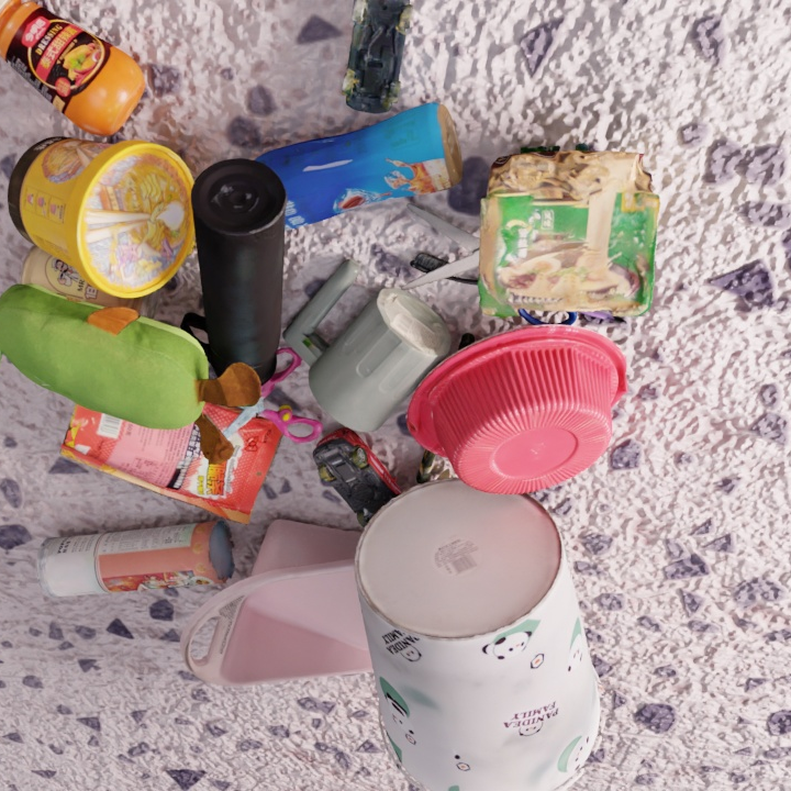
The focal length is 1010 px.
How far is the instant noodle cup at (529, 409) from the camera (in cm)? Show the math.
Opposite edges: (410, 399), (619, 399)
Real size ≈ 17.9 cm
Size in the image = 619 - 410 = 209 px
Depth = focal length · real size / size in the image = 1010 · 17.9 / 209 = 86.5 cm
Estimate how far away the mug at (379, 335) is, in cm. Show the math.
Opposite edges: (417, 297), (322, 410)
Real size ≈ 12.9 cm
Size in the image = √((417 - 322)² + (410 - 297)²) = 148 px
Depth = focal length · real size / size in the image = 1010 · 12.9 / 148 = 88.0 cm
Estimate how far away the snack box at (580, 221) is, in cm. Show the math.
Opposite edges: (479, 231), (656, 231)
Real size ≈ 12.9 cm
Size in the image = 656 - 479 = 177 px
Depth = focal length · real size / size in the image = 1010 · 12.9 / 177 = 73.6 cm
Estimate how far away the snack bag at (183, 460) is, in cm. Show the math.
Opposite edges: (74, 406), (266, 477)
Real size ≈ 20.3 cm
Size in the image = √((266 - 74)² + (477 - 406)²) = 205 px
Depth = focal length · real size / size in the image = 1010 · 20.3 / 205 = 100.0 cm
